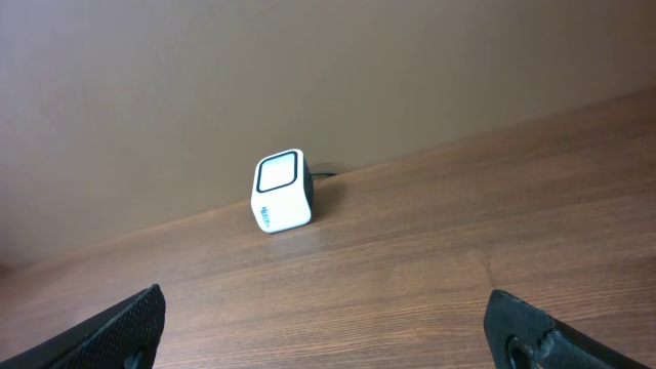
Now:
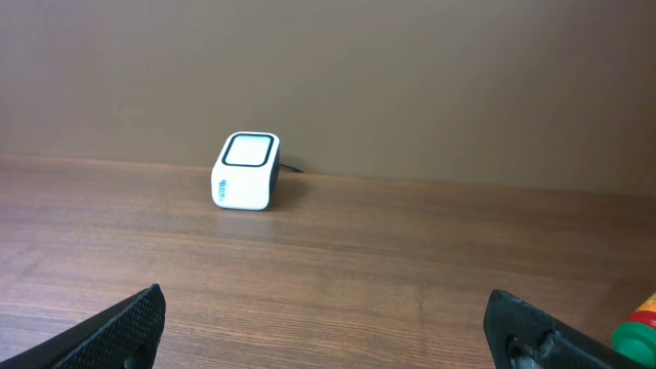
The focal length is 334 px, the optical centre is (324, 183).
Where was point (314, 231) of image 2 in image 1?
[361, 227]
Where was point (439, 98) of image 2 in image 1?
[444, 54]
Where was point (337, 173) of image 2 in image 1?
[370, 164]
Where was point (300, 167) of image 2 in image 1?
[333, 170]
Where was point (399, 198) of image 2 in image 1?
[438, 167]
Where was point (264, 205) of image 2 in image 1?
[308, 218]
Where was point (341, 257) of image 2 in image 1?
[395, 244]
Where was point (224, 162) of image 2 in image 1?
[259, 190]
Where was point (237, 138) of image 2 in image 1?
[264, 165]
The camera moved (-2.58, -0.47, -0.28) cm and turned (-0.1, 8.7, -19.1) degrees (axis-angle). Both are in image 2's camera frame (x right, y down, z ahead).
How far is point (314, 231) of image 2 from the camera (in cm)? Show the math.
Match in image 1: (361, 227)
Lens distortion: small
Without the rotation = (361, 227) rotated by (0.1, -8.7, 19.1) degrees = (295, 228)
Parallax in x = 295 − 314 = -19 px
Pixels from centre = 295 − 324 = -29 px
Depth = (focal length × move right − pixels from centre × move ahead) ÷ parallax = (334 × (-2.58) − (-29) × (-0.28)) ÷ (-19) = (-861.72 − 8.12) ÷ (-19) = -869.84 ÷ (-19) = 45.8 cm
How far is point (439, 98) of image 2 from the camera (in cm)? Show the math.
Match in image 1: (444, 54)
Lens distortion: small
Without the rotation = (444, 54) rotated by (0.1, -8.7, 19.1) degrees = (424, 96)
Parallax in x = 424 − 439 = -15 px
Pixels from centre = 424 − 324 = 100 px
Depth = (focal length × move right − pixels from centre × move ahead) ÷ parallax = (334 × (-2.58) − 100 × (-0.28)) ÷ (-15) = (-861.72 − (-28)) ÷ (-15) = -833.72 ÷ (-15) = 55.6 cm
